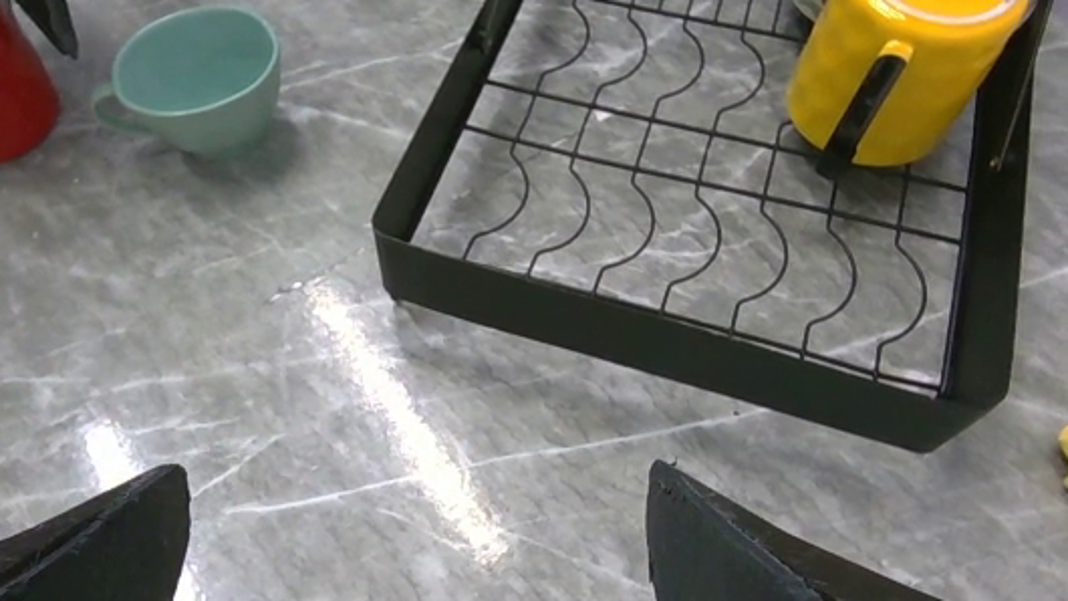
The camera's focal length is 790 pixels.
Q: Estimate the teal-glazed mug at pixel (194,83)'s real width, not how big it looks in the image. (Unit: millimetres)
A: 95 mm.
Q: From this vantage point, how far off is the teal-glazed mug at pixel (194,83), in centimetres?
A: 48.8 cm.
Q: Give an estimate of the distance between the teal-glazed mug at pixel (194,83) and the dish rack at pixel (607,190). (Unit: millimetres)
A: 262 mm.
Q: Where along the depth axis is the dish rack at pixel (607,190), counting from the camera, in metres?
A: 0.459 m.
